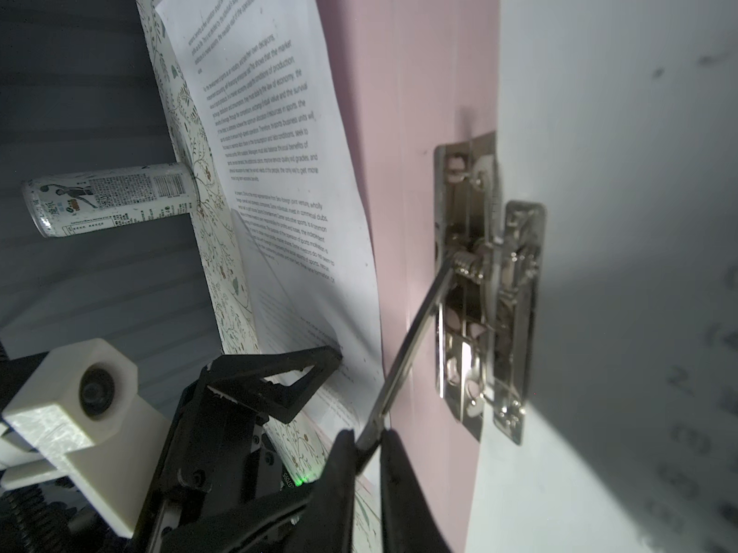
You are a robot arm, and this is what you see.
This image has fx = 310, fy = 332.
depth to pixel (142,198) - 34.0 centimetres
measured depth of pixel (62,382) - 11.8 centimetres
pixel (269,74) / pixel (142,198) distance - 27.4 centimetres
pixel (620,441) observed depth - 7.6 centimetres
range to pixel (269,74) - 15.2 centimetres
